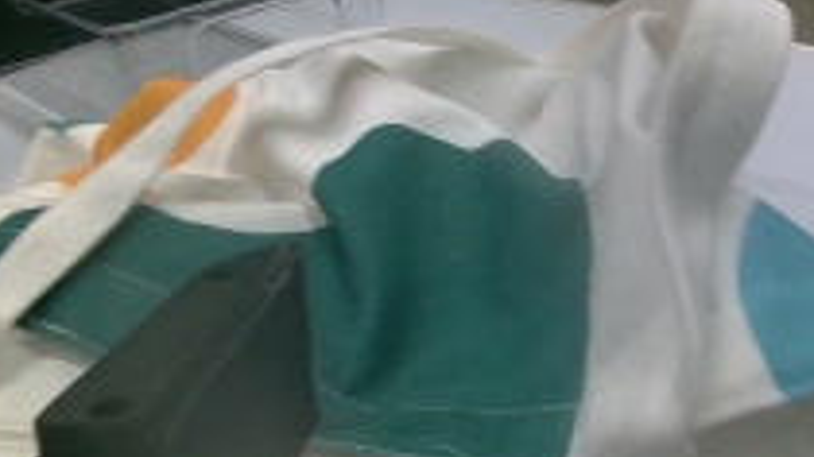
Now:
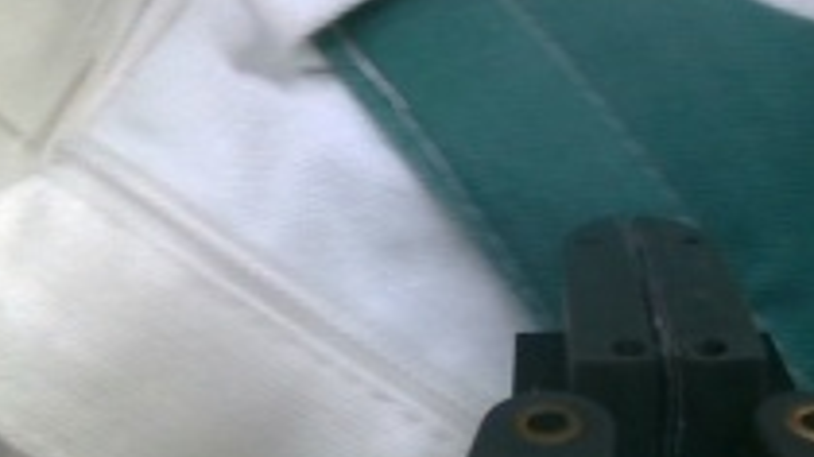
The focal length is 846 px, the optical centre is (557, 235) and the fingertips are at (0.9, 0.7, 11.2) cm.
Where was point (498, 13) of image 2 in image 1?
[114, 278]
